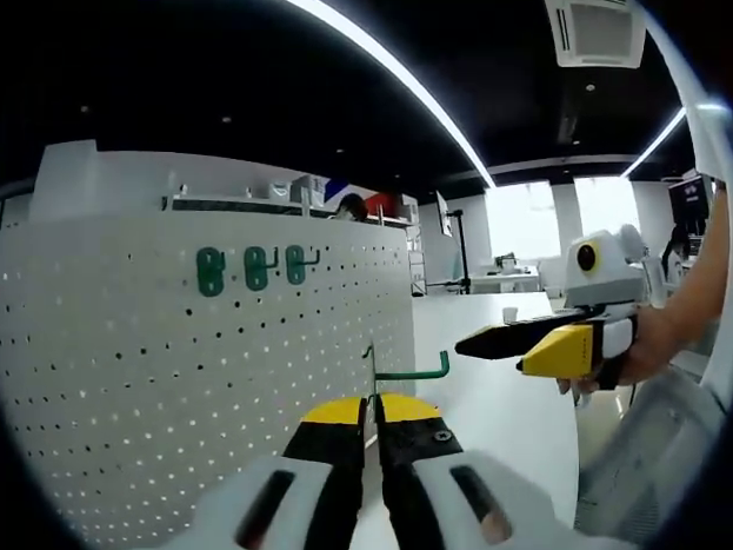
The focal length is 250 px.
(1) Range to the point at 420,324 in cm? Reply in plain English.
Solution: Along the camera's viewing axis, the point at 420,324 is 120.4 centimeters out.
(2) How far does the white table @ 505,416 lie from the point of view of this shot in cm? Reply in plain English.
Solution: The distance between the lens and the white table @ 505,416 is 36.9 centimeters.
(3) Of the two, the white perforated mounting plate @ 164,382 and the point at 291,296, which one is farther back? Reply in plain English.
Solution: Of the white perforated mounting plate @ 164,382 and the point at 291,296, the one with the larger depth is the point at 291,296.
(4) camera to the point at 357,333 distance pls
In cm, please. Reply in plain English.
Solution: Along the camera's viewing axis, the point at 357,333 is 35.6 centimeters out.
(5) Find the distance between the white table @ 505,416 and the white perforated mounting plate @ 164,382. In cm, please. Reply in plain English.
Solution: Straight-line distance, the white table @ 505,416 to the white perforated mounting plate @ 164,382: 52.8 centimeters.
